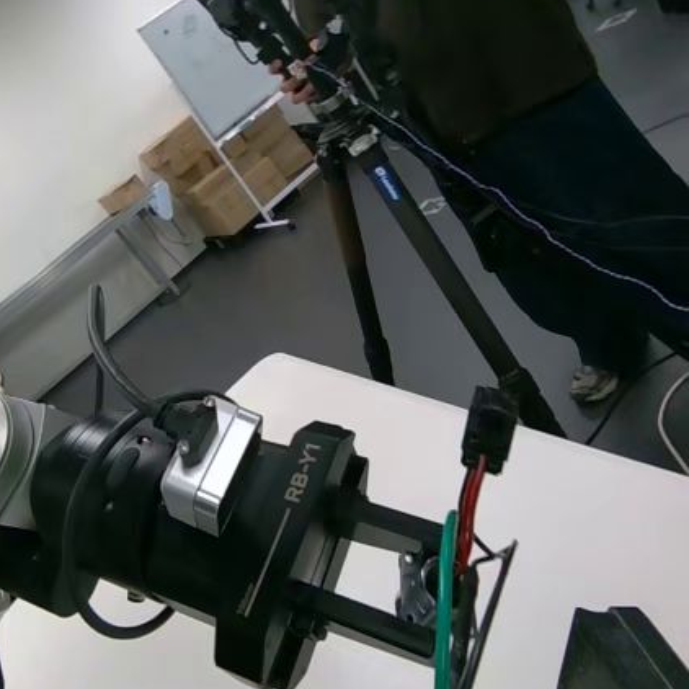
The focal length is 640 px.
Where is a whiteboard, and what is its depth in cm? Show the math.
Position in the image: (206, 69)
Edge pixels: (167, 11), (248, 113)
Apparent size = √((248 - 167)² + (113 - 11)²) = 130 px
True size ≈ 92.5 cm
Distance = focal length · true size / apparent size = 640 · 92.5 / 130 = 455.4 cm
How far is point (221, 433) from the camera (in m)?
0.233
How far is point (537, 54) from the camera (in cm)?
115.6
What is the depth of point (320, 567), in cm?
29.5
